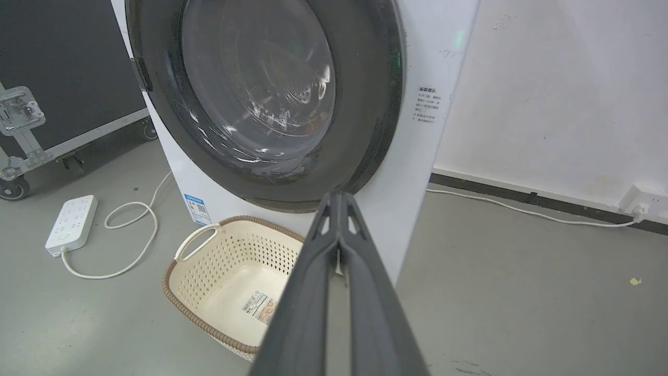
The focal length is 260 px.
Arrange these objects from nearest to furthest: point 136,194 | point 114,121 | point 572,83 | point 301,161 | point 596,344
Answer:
point 301,161
point 596,344
point 572,83
point 136,194
point 114,121

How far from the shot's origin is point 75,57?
84.4cm

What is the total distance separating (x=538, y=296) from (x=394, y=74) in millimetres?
687

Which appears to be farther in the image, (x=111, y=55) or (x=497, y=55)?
(x=111, y=55)

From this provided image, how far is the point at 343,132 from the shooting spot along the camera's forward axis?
37.1cm

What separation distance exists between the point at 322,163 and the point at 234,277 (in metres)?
0.42

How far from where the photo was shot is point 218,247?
1.978ft

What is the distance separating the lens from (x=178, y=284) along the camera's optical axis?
0.51 m

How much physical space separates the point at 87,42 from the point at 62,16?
3.96 inches

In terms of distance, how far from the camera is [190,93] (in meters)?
0.48

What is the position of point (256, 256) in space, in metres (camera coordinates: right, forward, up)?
(-0.199, 0.666, -0.183)

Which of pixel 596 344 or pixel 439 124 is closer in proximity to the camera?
pixel 439 124

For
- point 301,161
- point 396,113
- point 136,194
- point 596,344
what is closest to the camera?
point 396,113

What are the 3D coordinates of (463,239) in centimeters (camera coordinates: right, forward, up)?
(39.9, 77.1, -16.4)

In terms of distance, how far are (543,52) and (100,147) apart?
1.81 m

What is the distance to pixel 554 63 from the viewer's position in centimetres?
66.6

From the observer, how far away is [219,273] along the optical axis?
62.2cm

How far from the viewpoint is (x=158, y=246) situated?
28.63 inches

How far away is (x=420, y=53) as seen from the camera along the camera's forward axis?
0.31m

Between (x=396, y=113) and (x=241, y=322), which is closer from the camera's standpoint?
(x=396, y=113)

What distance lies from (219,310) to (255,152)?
0.37 m

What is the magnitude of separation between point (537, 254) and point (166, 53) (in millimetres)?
1030

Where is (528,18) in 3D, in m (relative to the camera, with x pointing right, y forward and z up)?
(0.513, 0.638, 0.439)
